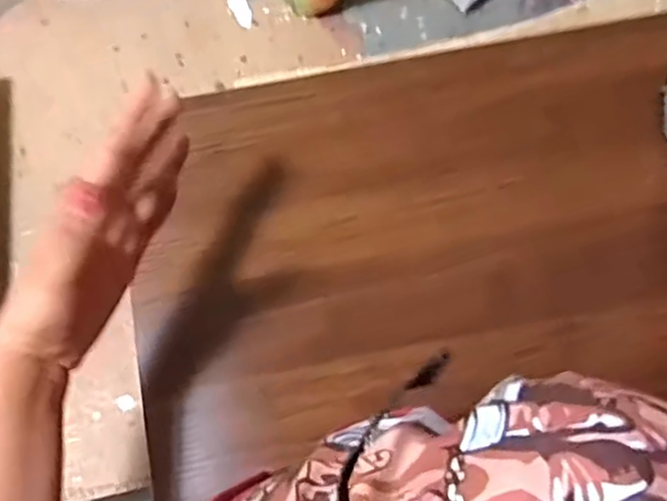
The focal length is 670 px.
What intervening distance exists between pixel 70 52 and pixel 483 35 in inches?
16.96

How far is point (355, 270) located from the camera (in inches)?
23.39

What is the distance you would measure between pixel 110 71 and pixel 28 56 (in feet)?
0.284

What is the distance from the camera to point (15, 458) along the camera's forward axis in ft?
1.154

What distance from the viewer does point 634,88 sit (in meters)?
0.681

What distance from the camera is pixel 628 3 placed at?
0.726 metres

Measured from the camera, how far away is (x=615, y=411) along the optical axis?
0.912ft

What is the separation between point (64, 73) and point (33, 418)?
1.313ft

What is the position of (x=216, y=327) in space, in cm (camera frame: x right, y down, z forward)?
(-10.2, 6.2, 56.7)

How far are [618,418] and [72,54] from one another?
1.914 ft

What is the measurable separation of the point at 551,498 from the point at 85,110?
1.794ft

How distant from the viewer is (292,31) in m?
0.671

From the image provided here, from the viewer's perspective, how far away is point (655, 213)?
0.639 metres

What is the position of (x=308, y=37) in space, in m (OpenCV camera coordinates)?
(-0.028, -0.221, 0.672)

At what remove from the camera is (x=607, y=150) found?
655 millimetres

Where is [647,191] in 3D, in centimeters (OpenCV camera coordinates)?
(27.7, -5.8, 64.3)

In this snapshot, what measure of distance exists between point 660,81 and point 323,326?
40.9 centimetres

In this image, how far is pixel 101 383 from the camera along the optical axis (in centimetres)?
56.3
